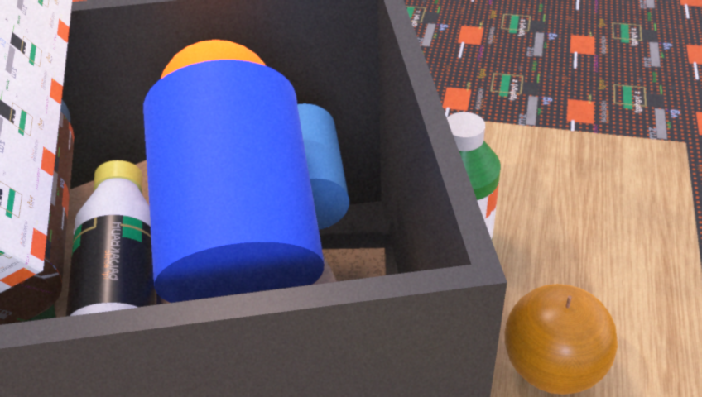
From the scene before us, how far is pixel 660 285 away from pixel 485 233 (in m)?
0.32

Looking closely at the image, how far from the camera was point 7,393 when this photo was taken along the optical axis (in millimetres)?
357

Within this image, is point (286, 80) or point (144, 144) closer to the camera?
point (286, 80)

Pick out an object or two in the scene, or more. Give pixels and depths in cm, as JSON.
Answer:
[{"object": "bottle", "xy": [112, 245], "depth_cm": 44.4}]

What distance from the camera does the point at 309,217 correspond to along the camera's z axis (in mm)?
406

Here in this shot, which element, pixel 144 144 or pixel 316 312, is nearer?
pixel 316 312

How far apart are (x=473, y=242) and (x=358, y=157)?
0.31 meters

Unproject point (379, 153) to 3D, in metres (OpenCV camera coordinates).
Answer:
(0.024, -0.038, 0.668)

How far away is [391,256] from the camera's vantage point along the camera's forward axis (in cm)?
65.7

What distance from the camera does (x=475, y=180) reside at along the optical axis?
1.928 feet

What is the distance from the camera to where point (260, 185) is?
39.0cm

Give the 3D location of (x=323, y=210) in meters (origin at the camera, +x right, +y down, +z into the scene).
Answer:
(-0.017, 0.007, 0.488)

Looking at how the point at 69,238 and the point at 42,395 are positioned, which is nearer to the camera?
the point at 42,395

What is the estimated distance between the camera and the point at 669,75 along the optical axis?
2.28 meters

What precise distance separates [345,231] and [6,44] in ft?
1.11

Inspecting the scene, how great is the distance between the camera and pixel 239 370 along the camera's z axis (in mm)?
369

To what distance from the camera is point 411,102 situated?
1.548 feet

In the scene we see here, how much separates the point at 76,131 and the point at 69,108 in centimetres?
2.2
